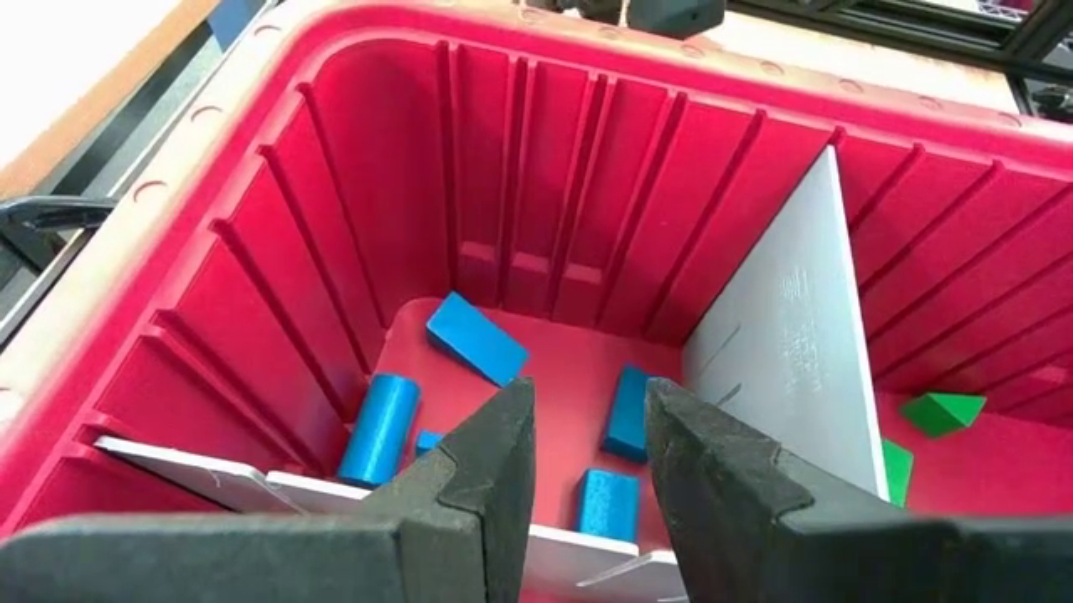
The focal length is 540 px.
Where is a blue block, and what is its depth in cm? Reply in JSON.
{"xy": [463, 332], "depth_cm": 34.8}
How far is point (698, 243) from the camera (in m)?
0.281
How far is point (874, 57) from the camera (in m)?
0.578
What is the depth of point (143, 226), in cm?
14.8
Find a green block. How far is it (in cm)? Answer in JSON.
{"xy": [941, 412], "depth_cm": 35.2}
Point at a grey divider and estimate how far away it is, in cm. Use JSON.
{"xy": [777, 352], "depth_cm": 22.8}
